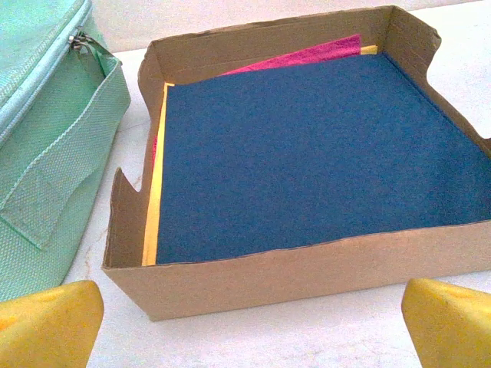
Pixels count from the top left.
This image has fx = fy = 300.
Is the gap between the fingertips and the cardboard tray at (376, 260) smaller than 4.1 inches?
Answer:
yep
